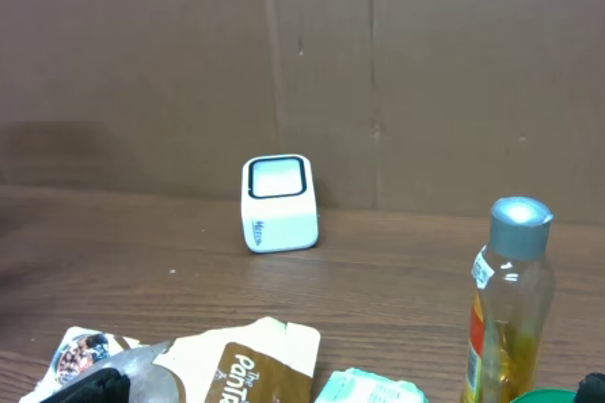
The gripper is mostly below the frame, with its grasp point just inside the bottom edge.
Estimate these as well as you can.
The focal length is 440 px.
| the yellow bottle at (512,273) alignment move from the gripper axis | Right: 7.8 cm; down: 4.7 cm |
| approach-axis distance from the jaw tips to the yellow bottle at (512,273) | 13.5 cm |
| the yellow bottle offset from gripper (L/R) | Right: 7.8 cm |
